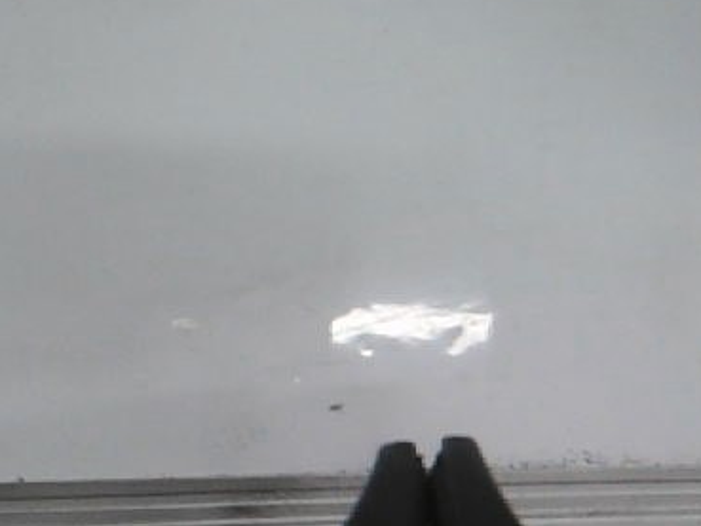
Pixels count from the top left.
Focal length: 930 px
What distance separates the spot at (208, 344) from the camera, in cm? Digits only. 16.8
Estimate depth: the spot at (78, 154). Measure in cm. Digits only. 16.6
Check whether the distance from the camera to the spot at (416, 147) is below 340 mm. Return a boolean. true
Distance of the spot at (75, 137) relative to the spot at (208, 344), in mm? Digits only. 42
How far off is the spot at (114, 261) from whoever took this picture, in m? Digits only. 0.166
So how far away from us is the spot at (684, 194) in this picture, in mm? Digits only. 173
